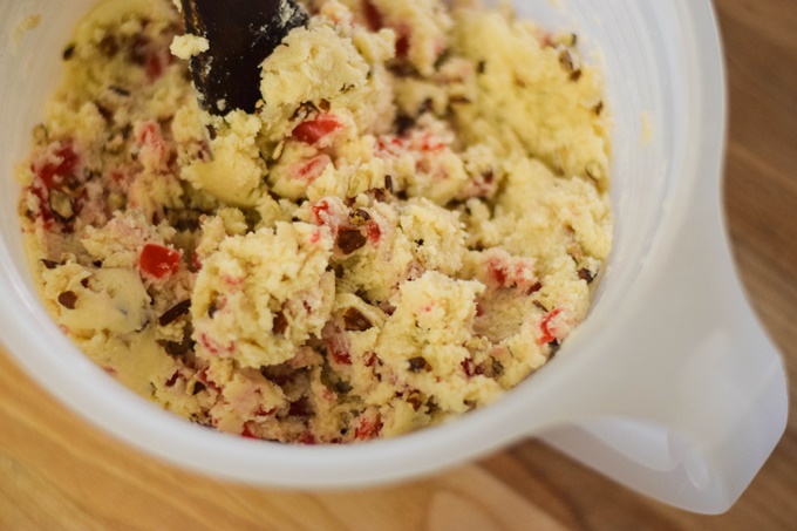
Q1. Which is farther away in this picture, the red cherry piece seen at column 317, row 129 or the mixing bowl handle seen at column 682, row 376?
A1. Comparing the red cherry piece seen at column 317, row 129 with the mixing bowl handle seen at column 682, row 376, the object at greater depth is the red cherry piece.

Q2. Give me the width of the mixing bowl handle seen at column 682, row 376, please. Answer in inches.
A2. Edge to edge, the mixing bowl handle seen at column 682, row 376 spans 2.2 in.

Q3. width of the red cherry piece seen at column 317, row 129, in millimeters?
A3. The red cherry piece seen at column 317, row 129 measures 7 mm across.

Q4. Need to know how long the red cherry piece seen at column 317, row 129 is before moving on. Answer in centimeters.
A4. Measured end to end, the red cherry piece seen at column 317, row 129 is approximately 1.6 cm.

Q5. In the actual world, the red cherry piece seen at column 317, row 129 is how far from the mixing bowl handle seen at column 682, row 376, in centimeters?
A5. The red cherry piece seen at column 317, row 129 and the mixing bowl handle seen at column 682, row 376 are 14.5 cm apart.

